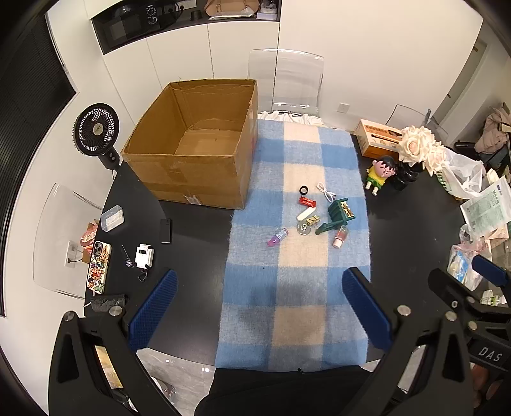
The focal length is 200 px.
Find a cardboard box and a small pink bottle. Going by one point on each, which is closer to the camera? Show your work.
Cardboard box: pixel (378, 139), depth ≈ 57.9 cm
Small pink bottle: pixel (283, 233), depth ≈ 48.4 cm
Depths: 48.4 < 57.9
Closer to the camera: small pink bottle
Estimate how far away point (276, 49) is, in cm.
82.7
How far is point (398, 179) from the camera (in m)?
0.546
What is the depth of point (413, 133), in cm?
39.8
